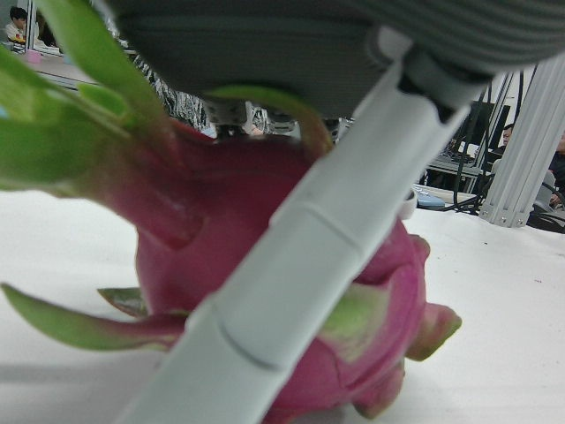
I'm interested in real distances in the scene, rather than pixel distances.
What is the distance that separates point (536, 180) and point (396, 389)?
54.0 cm

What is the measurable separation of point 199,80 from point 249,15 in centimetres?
2.4

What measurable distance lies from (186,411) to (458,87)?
6.7 centimetres

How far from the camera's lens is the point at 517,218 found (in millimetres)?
558

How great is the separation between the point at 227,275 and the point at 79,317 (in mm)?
35

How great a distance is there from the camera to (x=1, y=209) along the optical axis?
26.0 centimetres

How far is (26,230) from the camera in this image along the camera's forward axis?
242mm

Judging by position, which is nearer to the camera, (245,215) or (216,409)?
(216,409)

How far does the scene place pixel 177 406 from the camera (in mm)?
62

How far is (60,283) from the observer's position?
199 millimetres

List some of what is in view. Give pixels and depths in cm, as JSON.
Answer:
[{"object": "fruit", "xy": [221, 255], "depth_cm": 8.5}]

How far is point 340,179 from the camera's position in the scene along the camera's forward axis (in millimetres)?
67

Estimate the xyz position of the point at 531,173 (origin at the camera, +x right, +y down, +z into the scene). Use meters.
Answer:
(0.332, -0.049, 0.547)

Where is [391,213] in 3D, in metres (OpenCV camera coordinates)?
(0.018, 0.001, 0.070)

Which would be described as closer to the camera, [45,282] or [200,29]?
[200,29]

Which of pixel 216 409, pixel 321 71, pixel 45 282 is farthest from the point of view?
pixel 45 282

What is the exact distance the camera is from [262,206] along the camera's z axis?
8.6 centimetres

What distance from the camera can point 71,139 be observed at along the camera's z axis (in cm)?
7.4
